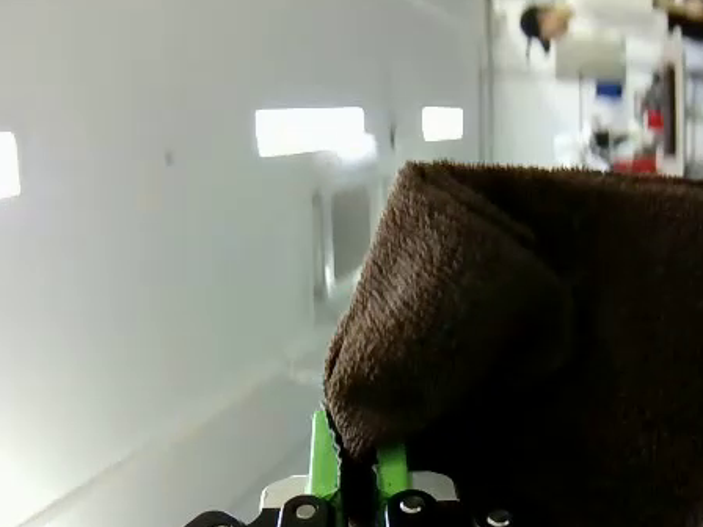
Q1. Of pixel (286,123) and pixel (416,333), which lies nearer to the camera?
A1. pixel (416,333)

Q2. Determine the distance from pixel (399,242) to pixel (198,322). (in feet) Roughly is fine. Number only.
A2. 7

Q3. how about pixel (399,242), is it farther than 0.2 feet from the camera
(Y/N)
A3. Y

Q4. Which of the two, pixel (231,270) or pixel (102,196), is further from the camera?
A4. pixel (231,270)

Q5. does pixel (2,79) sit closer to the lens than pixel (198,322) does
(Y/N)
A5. Y

